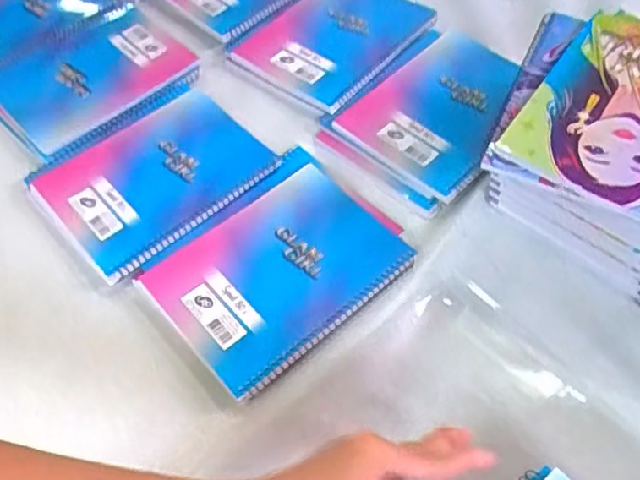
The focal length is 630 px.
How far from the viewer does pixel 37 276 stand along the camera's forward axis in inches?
22.40

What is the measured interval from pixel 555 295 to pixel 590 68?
0.198 meters

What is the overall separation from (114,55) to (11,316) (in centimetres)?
32.8

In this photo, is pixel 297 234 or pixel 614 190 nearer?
pixel 614 190

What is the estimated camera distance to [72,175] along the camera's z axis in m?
0.617

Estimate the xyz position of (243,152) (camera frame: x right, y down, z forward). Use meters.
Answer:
(-0.076, -0.087, 0.631)

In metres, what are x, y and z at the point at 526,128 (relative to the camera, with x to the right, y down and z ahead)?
(0.165, -0.090, 0.507)

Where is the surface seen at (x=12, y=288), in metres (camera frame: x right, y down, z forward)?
(-0.278, 0.044, 0.572)

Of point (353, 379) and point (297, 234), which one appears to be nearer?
point (353, 379)

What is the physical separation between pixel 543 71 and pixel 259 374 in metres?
0.351

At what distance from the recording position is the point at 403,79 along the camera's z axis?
2.272 feet

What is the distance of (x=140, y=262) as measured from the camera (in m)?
0.565

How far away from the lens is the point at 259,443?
489mm

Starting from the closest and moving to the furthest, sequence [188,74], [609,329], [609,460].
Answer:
[609,460]
[609,329]
[188,74]

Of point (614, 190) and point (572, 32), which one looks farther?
point (572, 32)

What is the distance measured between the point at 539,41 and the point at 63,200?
18.38 inches

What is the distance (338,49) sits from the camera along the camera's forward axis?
2.438 feet

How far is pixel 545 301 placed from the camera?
54.6 centimetres

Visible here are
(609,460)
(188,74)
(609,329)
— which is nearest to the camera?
(609,460)

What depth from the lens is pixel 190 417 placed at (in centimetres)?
50.3

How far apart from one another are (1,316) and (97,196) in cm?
13.7

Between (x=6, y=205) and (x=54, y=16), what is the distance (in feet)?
1.039

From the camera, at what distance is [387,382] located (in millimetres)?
502
